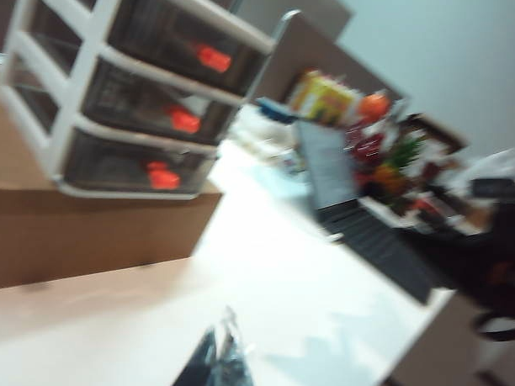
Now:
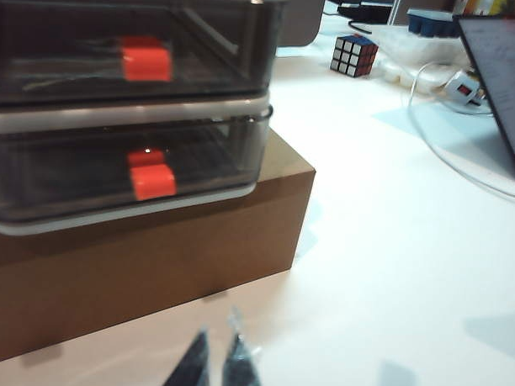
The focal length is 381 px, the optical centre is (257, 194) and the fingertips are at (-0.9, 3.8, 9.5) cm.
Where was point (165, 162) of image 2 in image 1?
[169, 171]
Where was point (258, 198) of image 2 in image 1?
[193, 203]
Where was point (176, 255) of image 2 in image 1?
[138, 231]
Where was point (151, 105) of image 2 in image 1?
[173, 141]
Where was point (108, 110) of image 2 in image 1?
[154, 139]
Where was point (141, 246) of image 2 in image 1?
[124, 220]
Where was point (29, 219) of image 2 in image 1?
[89, 187]
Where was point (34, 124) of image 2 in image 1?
[122, 138]
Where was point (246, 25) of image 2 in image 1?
[211, 109]
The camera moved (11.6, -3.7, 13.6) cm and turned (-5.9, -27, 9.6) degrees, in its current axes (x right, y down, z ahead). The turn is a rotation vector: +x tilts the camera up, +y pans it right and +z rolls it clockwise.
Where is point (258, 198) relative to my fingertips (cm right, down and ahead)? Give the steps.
Same point in image 1: (193, 203)
Lens distortion: small
With the camera's turn undone = (193, 203) rotated by (5.9, 27, -9.6) degrees = (375, 158)
Disparity in x = 375 - 258 = 117 px
Pixels from centre = 375 - 257 = 118 px
Depth = (focal length * move right - pixels from centre * move ahead) / disparity = (381 * 11.6 - 118 * 13.6) / 117 = (4419.6 - 1604.8) / 117 = 2814.8 / 117 = 24.1 cm
Right of the camera = (x - centre x) * depth / focal length = (258 - 257) * 24.1 / 381 = 0.1 cm
Down from the camera = (y - centre y) * depth / focal length = (198 - 194) * 24.1 / 381 = 0.3 cm
Offset = (right, down, depth) - fingertips = (0.1, 0.3, 24.1) - (-0.9, 3.8, 9.5) = (1.0, -3.5, 14.6) cm
Would the fingertips close on that exact spot? no
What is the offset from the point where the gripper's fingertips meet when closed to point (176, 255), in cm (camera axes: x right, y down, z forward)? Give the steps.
Same point in image 1: (138, 231)
Lens distortion: small
With the camera's turn undone = (138, 231) rotated by (5.9, 27, -9.6) degrees = (326, 194)
Disparity in x = 326 - 176 = 150 px
Pixels from centre = 326 - 257 = 69 px
Depth = (focal length * move right - pixels from centre * move ahead) / disparity = (381 * 11.6 - 69 * 13.6) / 150 = (4419.6 - 938.4) / 150 = 3481.2 / 150 = 23.2 cm
Right of the camera = (x - centre x) * depth / focal length = (176 - 257) * 23.2 / 381 = -4.9 cm
Down from the camera = (y - centre y) * depth / focal length = (255 - 194) * 23.2 / 381 = 3.7 cm
Offset = (right, down, depth) - fingertips = (-4.9, 3.7, 23.2) - (-0.9, 3.8, 9.5) = (-4.0, -0.1, 13.7) cm
Would the fingertips close on that exact spot? no
